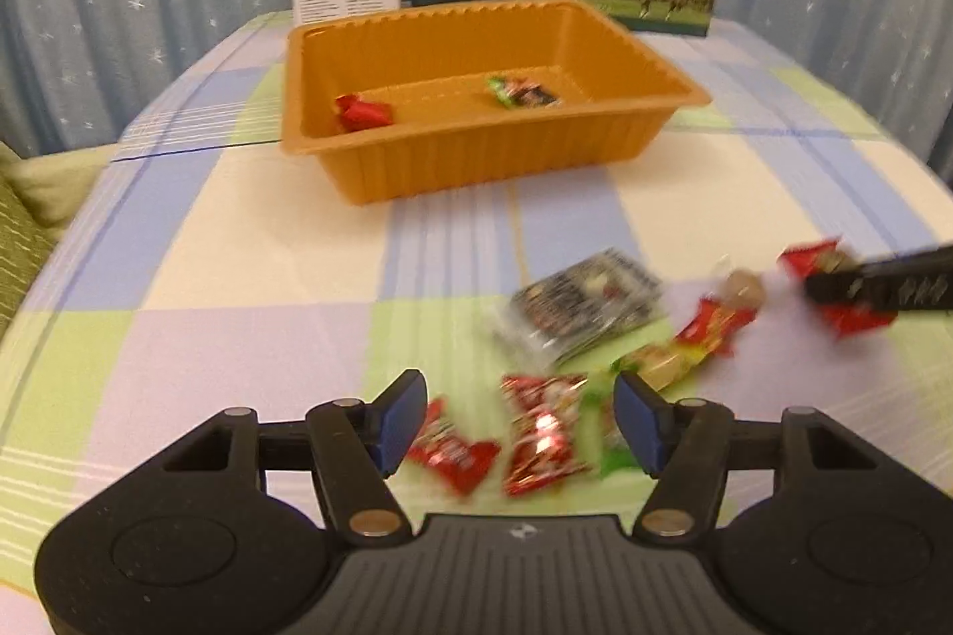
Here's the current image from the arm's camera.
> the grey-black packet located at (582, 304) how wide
1.6 inches.
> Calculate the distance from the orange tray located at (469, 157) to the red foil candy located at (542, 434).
6.9 inches.
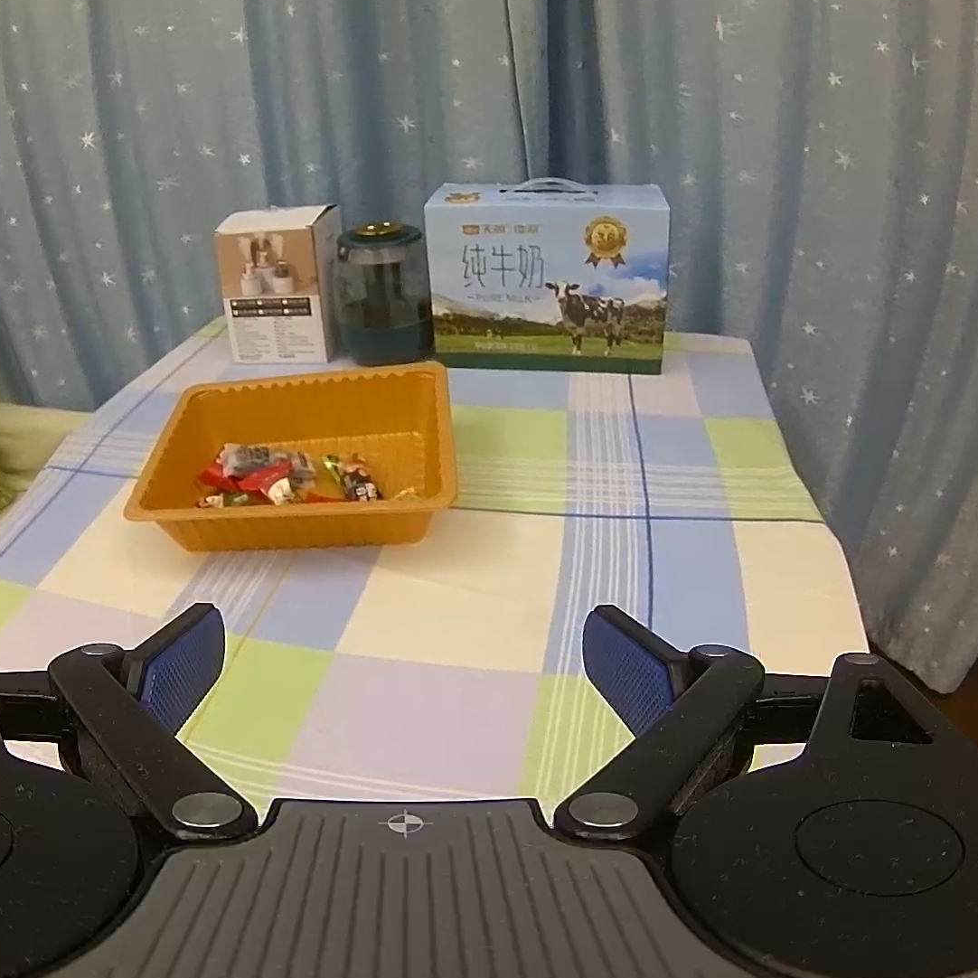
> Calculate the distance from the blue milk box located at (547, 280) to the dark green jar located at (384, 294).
7.7 inches.
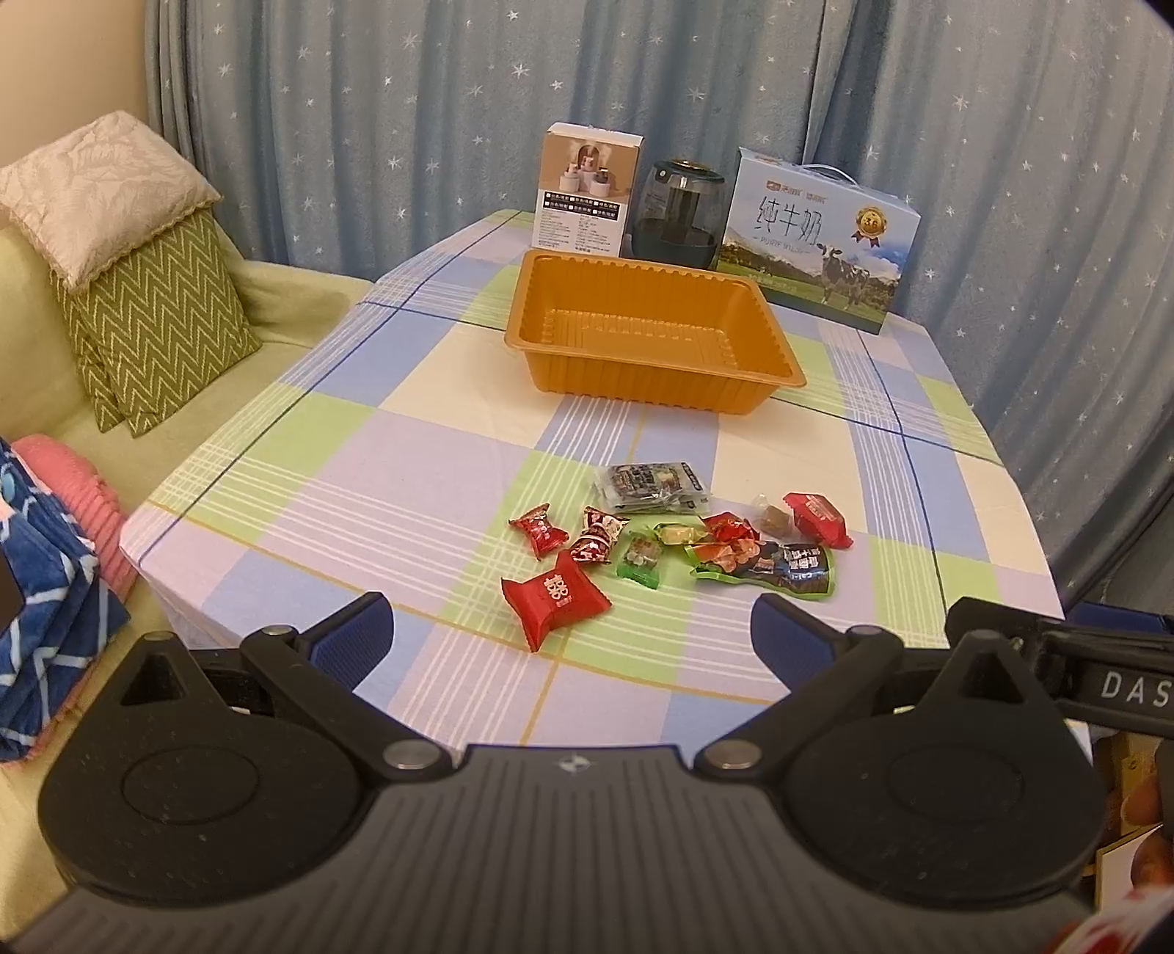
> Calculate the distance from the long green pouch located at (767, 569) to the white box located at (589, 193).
23.4 inches.
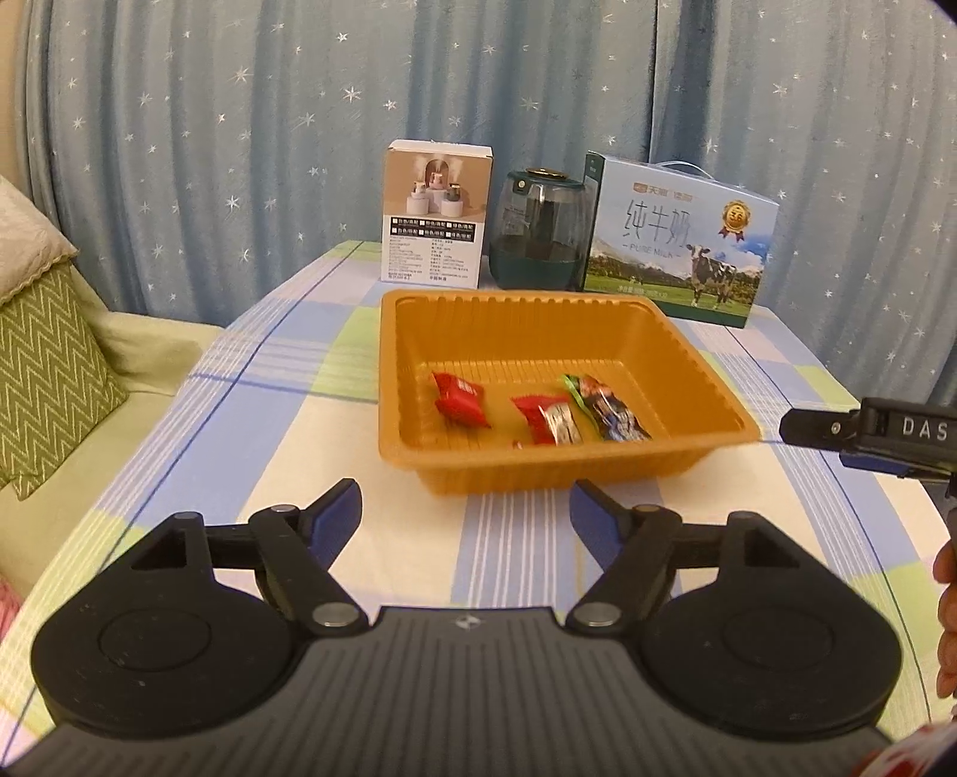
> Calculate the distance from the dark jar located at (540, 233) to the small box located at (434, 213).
5.4 inches.
